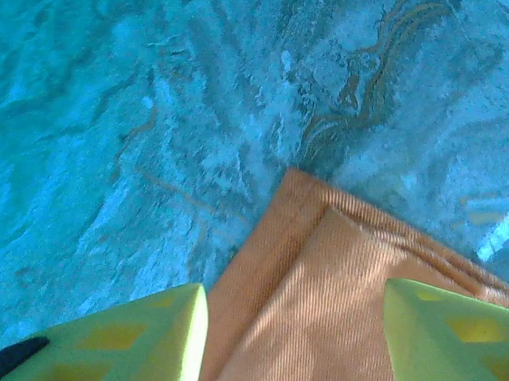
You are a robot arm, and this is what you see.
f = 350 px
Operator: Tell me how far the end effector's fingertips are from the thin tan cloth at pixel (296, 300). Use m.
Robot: 0.076 m
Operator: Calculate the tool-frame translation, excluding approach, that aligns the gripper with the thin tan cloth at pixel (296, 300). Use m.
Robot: right by 0.002 m and down by 0.055 m
